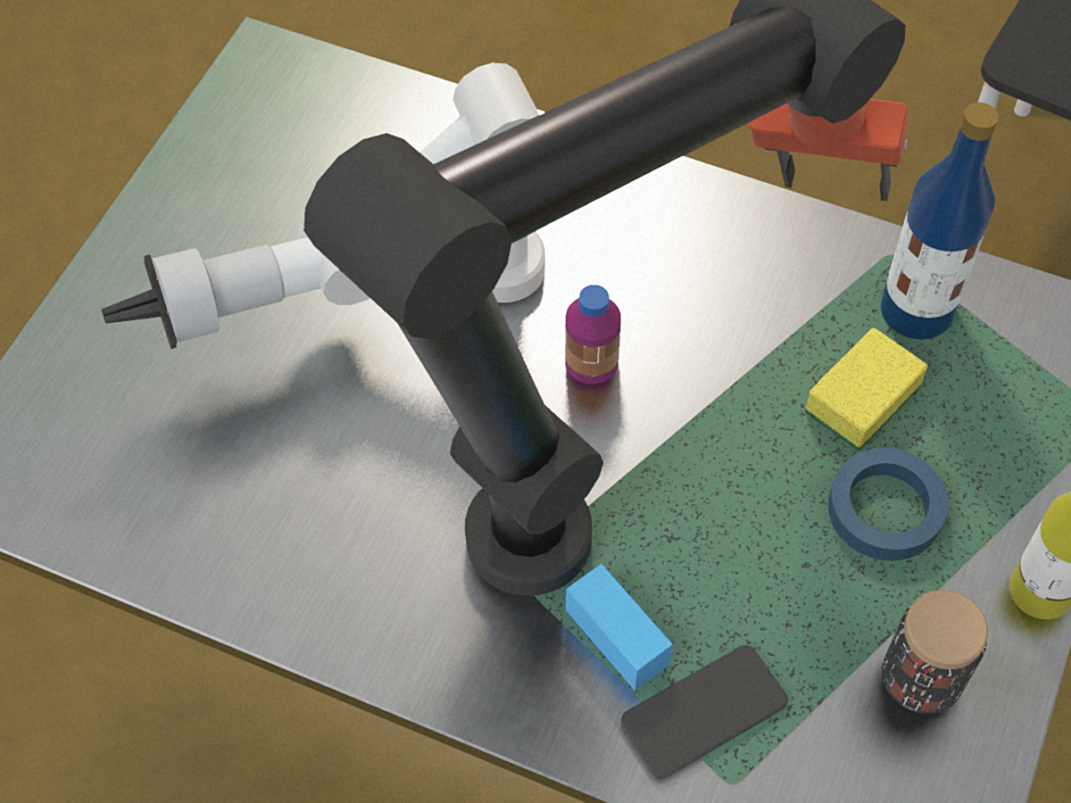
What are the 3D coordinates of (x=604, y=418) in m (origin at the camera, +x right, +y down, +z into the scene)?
(0.069, 0.017, 1.643)

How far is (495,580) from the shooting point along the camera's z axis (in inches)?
60.09

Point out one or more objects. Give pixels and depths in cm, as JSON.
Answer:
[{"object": "bottle", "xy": [942, 233], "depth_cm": 154.0}, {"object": "phone", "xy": [703, 711], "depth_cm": 146.9}]

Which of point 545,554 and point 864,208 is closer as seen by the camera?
point 545,554

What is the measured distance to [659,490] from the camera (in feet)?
5.24

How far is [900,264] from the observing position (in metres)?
1.62

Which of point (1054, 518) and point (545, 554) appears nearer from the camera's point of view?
point (1054, 518)

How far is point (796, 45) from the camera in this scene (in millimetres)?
1196

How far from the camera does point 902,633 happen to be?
4.632 ft

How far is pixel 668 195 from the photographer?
70.54 inches

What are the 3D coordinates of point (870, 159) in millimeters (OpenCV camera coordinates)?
(288, -208, 1407)

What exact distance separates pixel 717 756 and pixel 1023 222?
172.0cm

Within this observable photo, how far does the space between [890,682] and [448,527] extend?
1.435ft

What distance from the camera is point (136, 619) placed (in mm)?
2507

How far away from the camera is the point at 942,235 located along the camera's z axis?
5.060ft

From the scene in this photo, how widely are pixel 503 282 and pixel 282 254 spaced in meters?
0.24

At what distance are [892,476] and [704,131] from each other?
0.57m

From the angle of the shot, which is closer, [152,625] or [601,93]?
[601,93]
